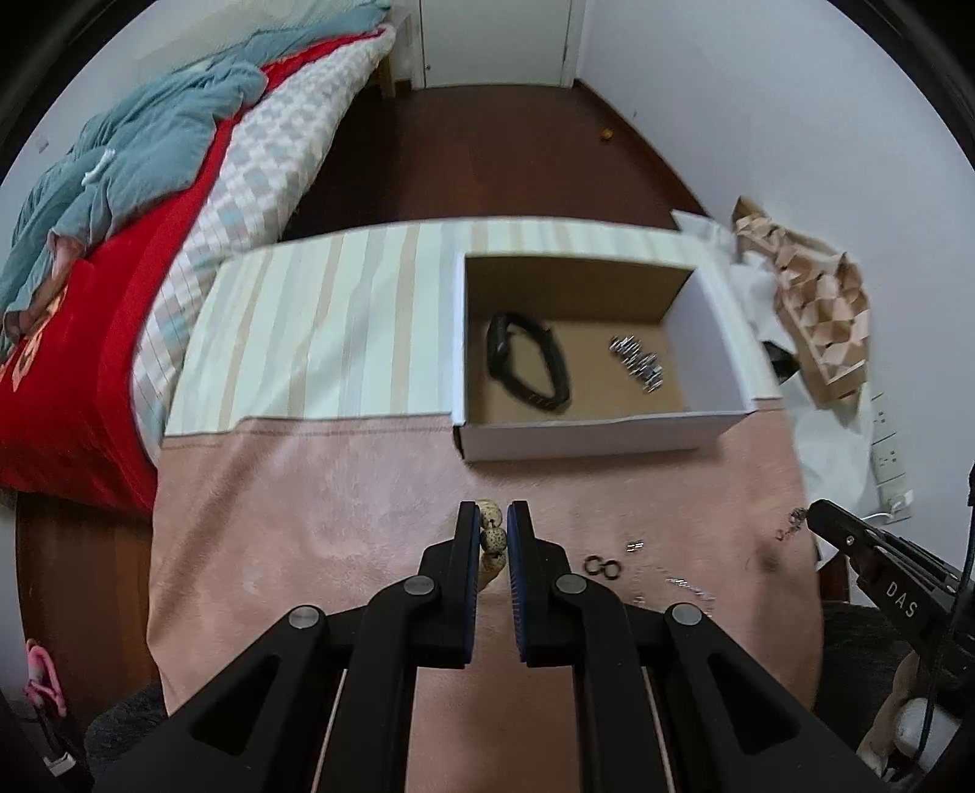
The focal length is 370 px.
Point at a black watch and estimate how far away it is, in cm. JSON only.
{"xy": [499, 337], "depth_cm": 24.8}
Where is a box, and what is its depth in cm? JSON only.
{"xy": [590, 301], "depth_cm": 27.3}
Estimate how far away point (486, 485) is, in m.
0.242
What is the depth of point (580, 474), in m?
0.246
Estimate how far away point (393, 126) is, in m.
1.249
